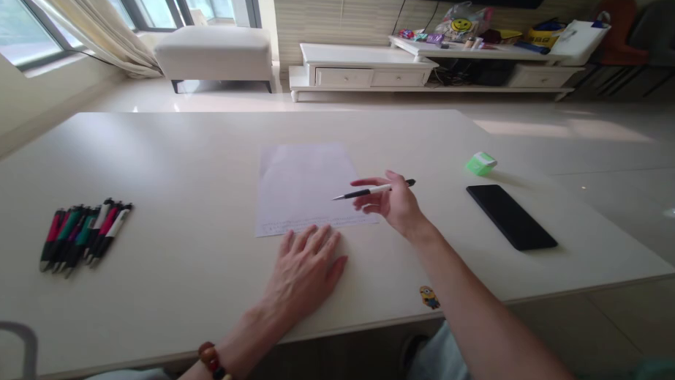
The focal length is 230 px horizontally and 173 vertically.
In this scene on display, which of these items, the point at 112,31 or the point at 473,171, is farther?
the point at 112,31

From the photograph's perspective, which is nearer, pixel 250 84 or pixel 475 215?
pixel 475 215

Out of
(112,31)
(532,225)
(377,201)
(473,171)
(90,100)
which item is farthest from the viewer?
(90,100)

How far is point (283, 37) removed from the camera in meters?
1.43

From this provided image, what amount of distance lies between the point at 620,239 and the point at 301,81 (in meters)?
1.63

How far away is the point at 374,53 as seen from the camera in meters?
1.48

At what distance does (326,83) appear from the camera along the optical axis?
1.38 meters

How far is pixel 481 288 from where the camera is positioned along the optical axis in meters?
0.30

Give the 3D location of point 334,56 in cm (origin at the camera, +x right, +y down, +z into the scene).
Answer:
(-1.7, -117.2, 136.0)

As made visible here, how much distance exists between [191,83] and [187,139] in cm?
57.5

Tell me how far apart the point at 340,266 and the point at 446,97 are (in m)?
1.95

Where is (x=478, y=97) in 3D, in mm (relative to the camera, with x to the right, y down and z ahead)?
(1136, -984, 1736)

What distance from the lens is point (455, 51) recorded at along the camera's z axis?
141.3 centimetres

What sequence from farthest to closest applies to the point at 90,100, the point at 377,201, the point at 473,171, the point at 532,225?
the point at 90,100
the point at 473,171
the point at 532,225
the point at 377,201

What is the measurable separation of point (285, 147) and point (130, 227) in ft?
3.69

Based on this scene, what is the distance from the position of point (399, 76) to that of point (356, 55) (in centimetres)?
35.5

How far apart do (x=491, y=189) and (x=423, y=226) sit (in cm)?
29.4

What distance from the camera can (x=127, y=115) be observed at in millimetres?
1672

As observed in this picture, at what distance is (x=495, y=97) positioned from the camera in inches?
70.46

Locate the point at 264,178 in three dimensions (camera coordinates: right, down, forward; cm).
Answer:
(-15.1, -3.3, 47.8)

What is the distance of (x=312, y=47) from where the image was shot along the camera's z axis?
1436 millimetres

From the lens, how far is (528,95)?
6.005 feet

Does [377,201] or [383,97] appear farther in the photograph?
[383,97]
